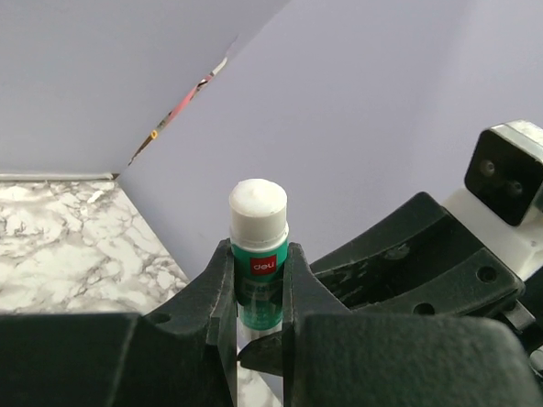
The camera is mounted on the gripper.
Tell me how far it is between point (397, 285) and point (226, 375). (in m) Approximately 0.143 m.
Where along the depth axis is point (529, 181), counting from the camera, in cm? 16.6 cm or so.
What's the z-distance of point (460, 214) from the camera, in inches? Approximately 7.8 in.
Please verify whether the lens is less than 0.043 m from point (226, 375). No.
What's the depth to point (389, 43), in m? Looks like 0.716 m.
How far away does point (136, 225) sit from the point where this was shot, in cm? Close to 83.2 cm.
